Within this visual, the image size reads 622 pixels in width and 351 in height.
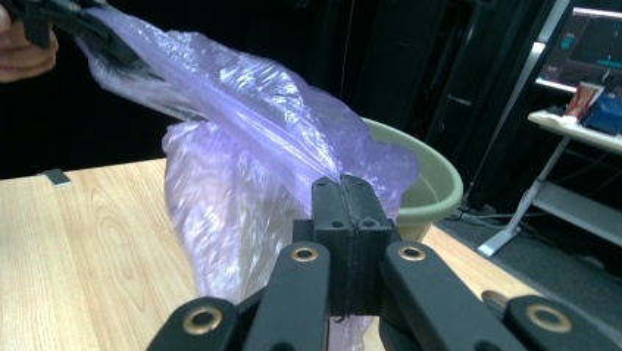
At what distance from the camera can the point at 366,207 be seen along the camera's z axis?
89mm

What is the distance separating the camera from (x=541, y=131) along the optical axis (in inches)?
70.80

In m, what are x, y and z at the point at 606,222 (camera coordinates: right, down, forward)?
(1.481, 0.236, 1.592)

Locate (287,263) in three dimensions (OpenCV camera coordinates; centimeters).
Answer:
(-0.5, 1.8, 6.6)

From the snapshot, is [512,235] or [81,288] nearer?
[81,288]

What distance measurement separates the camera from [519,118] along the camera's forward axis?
1.845 meters

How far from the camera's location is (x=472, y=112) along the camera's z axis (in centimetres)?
203.3

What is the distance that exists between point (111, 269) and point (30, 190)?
0.216m

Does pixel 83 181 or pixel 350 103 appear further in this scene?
pixel 350 103

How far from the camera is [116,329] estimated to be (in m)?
0.303

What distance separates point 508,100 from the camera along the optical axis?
191.3 cm

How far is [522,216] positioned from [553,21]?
3.506ft

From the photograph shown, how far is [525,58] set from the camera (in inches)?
71.08

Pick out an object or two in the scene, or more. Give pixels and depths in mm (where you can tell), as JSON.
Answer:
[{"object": "bag", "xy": [243, 125]}, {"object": "bucket", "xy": [434, 184], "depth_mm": 319}]

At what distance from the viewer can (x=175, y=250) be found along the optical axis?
406 millimetres

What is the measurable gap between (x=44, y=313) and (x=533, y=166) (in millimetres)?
2186

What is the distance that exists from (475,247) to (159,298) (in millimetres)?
1735

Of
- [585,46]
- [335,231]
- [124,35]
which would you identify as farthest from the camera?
[585,46]
